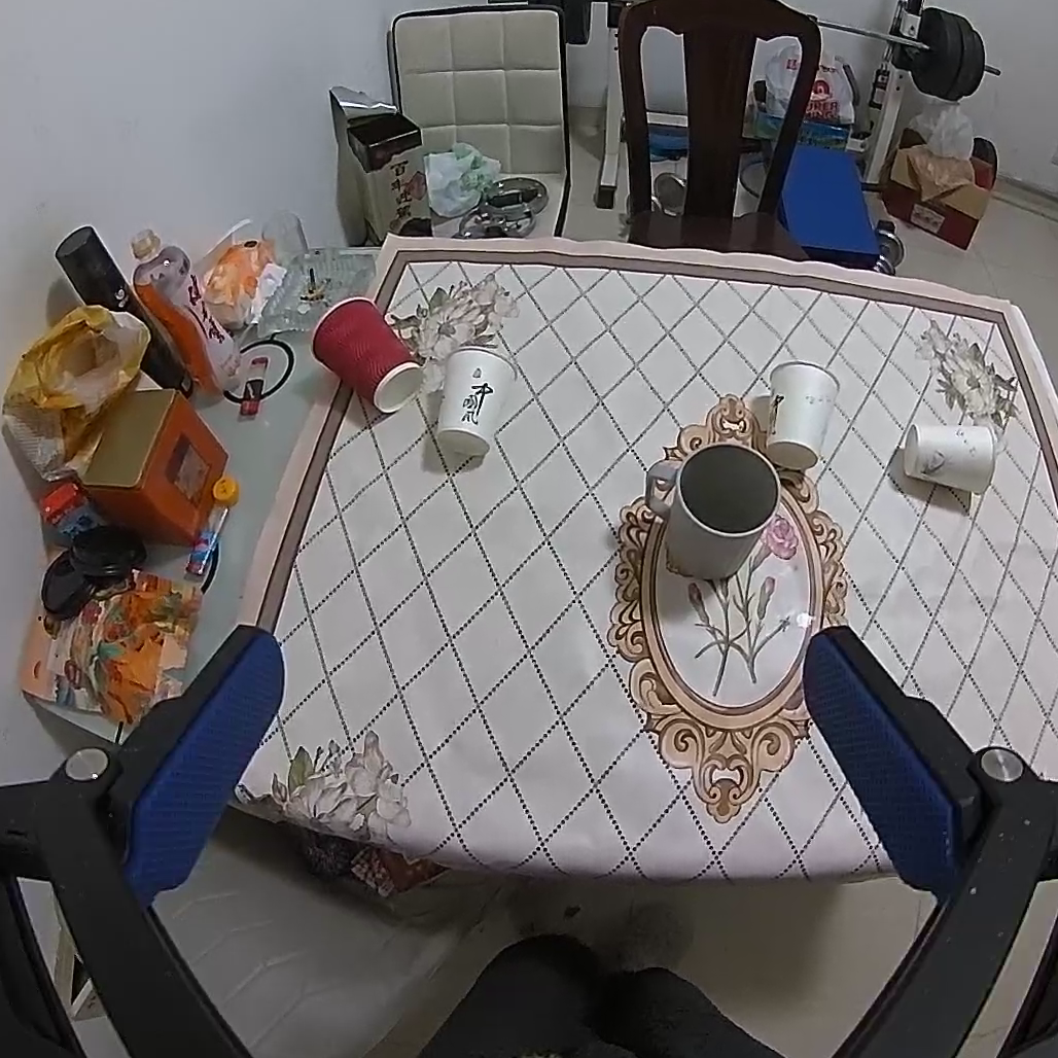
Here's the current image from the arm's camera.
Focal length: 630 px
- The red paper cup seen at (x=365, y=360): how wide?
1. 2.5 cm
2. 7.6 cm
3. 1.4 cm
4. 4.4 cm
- 2
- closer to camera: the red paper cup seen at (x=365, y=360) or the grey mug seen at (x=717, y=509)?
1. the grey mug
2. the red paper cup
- 1
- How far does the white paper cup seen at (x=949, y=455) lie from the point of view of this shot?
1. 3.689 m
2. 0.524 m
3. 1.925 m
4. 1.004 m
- 2
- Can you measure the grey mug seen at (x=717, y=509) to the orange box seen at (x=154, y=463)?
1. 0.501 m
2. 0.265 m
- 1
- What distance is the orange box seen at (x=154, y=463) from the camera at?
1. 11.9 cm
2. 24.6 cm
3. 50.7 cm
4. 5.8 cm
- 3
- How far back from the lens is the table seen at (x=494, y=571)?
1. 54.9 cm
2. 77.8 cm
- 1
